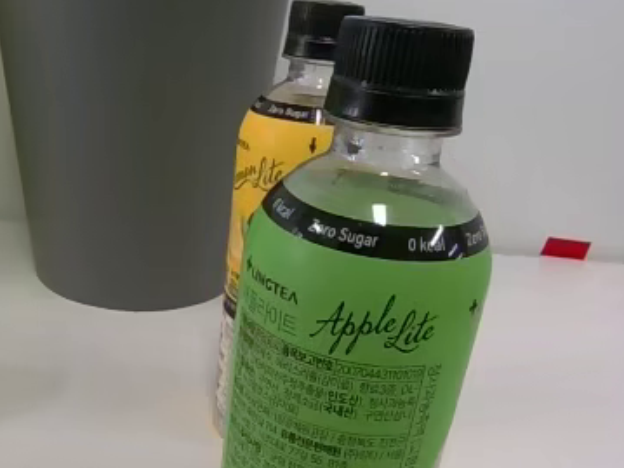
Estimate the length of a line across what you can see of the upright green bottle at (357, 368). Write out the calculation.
True size: about 5.8 cm
Edges: (234, 348), (460, 386)
Apparent size = sqrt((460 - 234)^2 + (386 - 348)^2) = 229 px
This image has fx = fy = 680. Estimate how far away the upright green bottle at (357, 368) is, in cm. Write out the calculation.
Distance from the camera = focal length * true size / apparent size = 680 * 5.8 / 229 = 17.2 cm
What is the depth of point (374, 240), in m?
0.15
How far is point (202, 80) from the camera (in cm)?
40.1
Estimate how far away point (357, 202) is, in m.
0.15
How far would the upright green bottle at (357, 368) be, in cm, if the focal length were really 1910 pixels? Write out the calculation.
Distance from the camera = focal length * true size / apparent size = 1910 * 5.8 / 229 = 48.4 cm
